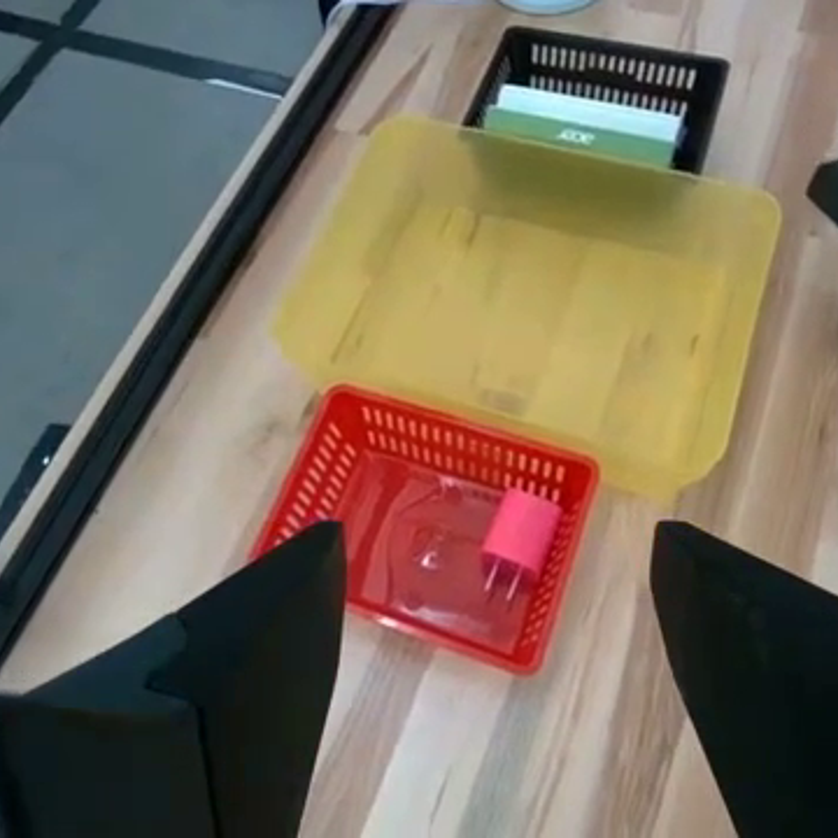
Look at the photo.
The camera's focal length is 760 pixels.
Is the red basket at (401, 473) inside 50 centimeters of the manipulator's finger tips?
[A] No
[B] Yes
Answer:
B
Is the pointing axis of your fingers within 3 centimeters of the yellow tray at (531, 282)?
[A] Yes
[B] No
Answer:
B
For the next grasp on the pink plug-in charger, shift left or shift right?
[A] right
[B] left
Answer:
A
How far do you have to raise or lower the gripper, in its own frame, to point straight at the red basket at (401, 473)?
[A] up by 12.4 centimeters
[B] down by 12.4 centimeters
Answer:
B
